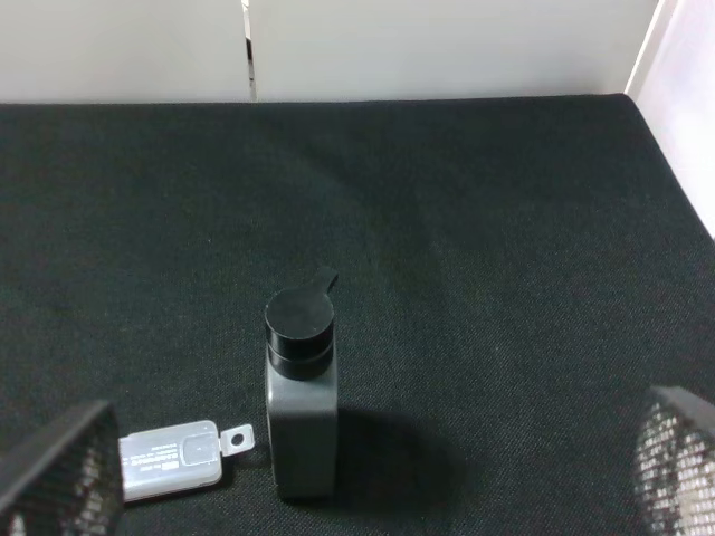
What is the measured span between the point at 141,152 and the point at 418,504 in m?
0.383

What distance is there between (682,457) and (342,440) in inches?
12.30

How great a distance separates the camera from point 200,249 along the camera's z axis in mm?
512

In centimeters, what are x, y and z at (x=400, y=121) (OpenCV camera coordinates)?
(4.3, -14.3, 63.6)

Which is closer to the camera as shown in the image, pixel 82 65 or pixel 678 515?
pixel 678 515

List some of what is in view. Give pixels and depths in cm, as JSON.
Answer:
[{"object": "bottle", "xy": [299, 419], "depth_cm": 31.4}]

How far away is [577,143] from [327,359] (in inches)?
16.13

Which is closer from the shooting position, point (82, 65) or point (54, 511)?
point (54, 511)

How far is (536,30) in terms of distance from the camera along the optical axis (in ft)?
2.079

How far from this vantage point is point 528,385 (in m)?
0.439

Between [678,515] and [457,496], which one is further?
[457,496]

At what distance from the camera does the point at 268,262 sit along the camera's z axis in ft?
1.656

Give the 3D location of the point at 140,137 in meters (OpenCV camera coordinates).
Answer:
(-0.190, -0.120, 0.601)

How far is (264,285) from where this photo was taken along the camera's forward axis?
0.489 meters

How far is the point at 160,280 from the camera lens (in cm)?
48.8

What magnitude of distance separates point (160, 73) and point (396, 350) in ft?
1.169

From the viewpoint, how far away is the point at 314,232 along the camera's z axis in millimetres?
529

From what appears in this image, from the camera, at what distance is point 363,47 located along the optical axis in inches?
24.64
